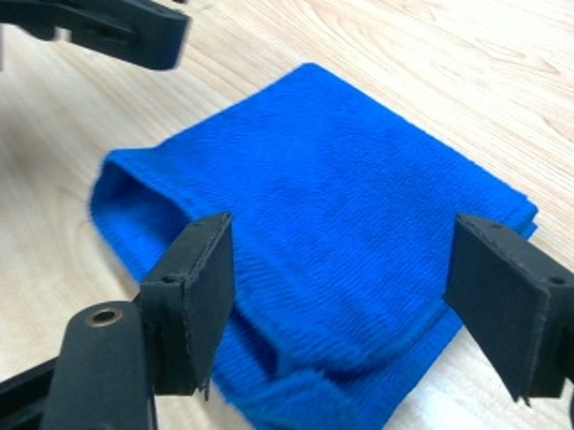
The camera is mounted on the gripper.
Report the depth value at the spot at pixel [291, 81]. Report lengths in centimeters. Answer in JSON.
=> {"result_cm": 20.3}
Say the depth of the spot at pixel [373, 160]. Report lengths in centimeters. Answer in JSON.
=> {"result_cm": 17.6}
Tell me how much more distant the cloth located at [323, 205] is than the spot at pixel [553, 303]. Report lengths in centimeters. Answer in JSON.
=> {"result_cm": 10.8}
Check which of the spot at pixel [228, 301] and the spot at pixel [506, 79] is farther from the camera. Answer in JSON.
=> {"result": "spot at pixel [506, 79]"}
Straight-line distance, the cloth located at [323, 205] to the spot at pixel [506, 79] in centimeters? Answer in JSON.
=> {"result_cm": 17.0}
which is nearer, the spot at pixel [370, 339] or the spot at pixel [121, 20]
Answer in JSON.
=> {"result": "spot at pixel [370, 339]"}
